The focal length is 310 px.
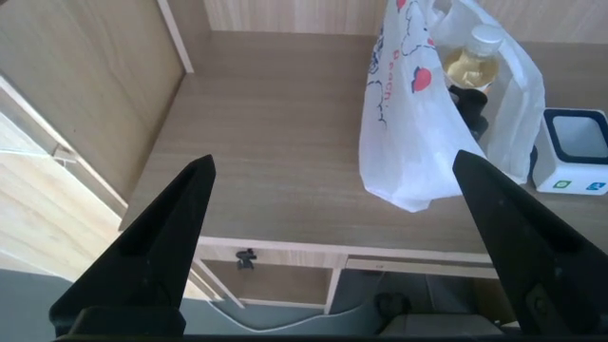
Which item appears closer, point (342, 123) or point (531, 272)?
point (531, 272)

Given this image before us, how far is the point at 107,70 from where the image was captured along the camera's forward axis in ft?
1.354

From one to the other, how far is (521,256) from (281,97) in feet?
1.663

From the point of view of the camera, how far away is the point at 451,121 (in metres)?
0.314

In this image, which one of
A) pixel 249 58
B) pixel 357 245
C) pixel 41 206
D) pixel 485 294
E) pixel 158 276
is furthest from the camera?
pixel 485 294

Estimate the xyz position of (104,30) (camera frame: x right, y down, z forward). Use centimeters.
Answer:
(-25.0, -18.9, 40.0)

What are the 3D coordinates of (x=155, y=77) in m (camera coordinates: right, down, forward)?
(-0.237, -0.166, 0.515)

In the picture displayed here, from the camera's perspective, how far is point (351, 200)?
44.3 centimetres

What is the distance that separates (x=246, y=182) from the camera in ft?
1.510

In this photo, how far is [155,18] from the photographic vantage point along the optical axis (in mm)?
497

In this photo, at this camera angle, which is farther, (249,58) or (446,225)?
(249,58)

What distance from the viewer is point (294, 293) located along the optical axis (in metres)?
0.938

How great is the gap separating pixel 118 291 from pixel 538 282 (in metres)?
0.106

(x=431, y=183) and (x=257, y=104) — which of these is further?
(x=257, y=104)

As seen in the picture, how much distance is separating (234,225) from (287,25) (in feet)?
1.468

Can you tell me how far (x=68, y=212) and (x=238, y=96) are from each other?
0.326m

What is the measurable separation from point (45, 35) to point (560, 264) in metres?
0.443

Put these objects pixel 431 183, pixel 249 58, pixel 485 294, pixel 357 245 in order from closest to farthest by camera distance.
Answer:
pixel 431 183, pixel 357 245, pixel 249 58, pixel 485 294

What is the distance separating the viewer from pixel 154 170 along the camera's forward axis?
47.4 centimetres

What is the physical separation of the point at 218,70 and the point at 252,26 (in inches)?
5.49

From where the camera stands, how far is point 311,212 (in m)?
0.433

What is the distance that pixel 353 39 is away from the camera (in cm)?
65.6

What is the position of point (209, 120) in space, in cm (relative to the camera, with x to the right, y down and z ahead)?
(-15.3, -9.8, 52.9)
